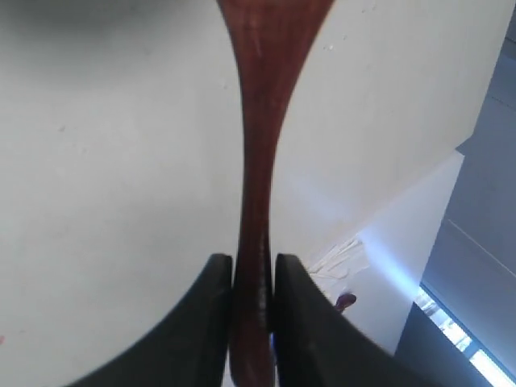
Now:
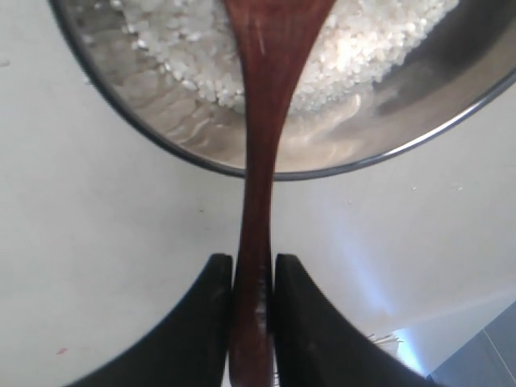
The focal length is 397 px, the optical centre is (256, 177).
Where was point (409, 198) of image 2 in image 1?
hidden
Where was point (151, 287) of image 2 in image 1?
[58, 237]
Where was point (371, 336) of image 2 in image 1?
[333, 249]
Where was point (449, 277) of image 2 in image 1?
[376, 161]
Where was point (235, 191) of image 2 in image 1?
[84, 93]
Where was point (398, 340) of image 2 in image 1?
[363, 243]
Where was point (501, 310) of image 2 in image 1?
[450, 189]
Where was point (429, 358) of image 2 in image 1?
[409, 263]
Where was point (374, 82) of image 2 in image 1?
out of view
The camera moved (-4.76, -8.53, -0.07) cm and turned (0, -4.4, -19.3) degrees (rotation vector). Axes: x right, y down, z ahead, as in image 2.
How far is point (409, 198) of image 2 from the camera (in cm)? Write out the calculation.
In image 1: hidden, so can't triangulate
Depth ≈ 31.1 cm
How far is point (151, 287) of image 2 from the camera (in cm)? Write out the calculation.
In image 1: (58, 237)
Lens distortion: small
With the camera's turn undone = (58, 237) rotated by (0, 4.4, 19.3) degrees = (86, 173)
Disparity in y = 173 − 287 = -114 px
Pixels from centre = 173 − 177 = -4 px
Depth = (focal length × move down − pixels from centre × move ahead) ÷ disparity = (397 × (-8.53) − (-4) × (-0.07)) ÷ (-114) = (-3386.41 − 0.28) ÷ (-114) = -3386.69 ÷ (-114) = 29.7 cm
